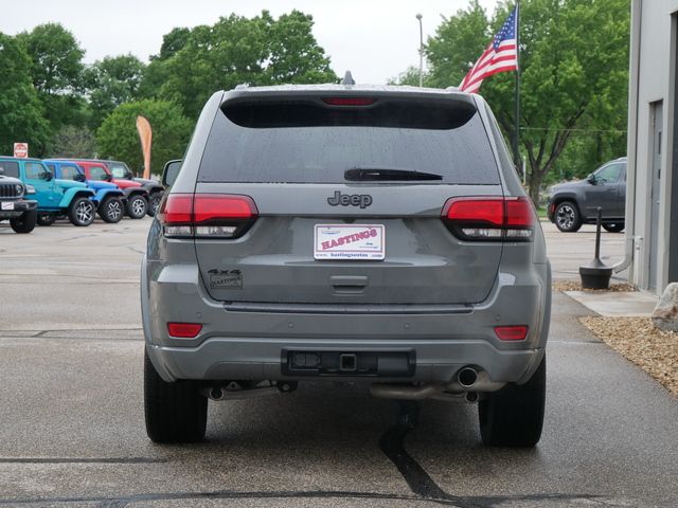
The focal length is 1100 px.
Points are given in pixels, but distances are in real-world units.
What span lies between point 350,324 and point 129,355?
3995mm

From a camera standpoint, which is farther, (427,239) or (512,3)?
(512,3)

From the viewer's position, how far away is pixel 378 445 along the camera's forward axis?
5410 mm

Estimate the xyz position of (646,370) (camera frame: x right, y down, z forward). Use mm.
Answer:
(2161, 822, 7707)

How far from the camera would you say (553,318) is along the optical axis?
10.6 meters

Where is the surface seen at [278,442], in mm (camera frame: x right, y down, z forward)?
(-301, 934, 5422)

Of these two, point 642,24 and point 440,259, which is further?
point 642,24

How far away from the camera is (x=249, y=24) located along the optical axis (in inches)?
3029

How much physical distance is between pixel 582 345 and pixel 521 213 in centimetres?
448

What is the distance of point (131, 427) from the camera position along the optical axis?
5742 millimetres

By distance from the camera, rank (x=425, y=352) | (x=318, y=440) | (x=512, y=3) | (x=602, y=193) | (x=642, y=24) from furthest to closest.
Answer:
1. (x=512, y=3)
2. (x=602, y=193)
3. (x=642, y=24)
4. (x=318, y=440)
5. (x=425, y=352)

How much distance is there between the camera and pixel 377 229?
4.64 m

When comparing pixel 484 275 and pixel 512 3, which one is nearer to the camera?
pixel 484 275

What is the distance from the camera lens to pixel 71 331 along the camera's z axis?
952 cm

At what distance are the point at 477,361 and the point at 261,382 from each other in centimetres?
104

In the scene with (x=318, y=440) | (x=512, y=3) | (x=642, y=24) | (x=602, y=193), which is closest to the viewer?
(x=318, y=440)

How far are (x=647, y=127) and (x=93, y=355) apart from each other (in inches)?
296

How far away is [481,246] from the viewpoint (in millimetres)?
4680

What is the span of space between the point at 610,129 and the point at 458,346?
4951 centimetres

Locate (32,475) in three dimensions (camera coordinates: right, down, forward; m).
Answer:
(-1.32, 0.96, 4.74)

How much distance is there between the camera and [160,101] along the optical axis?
7844 centimetres

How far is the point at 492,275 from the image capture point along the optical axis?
469 cm

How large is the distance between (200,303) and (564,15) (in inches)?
1891
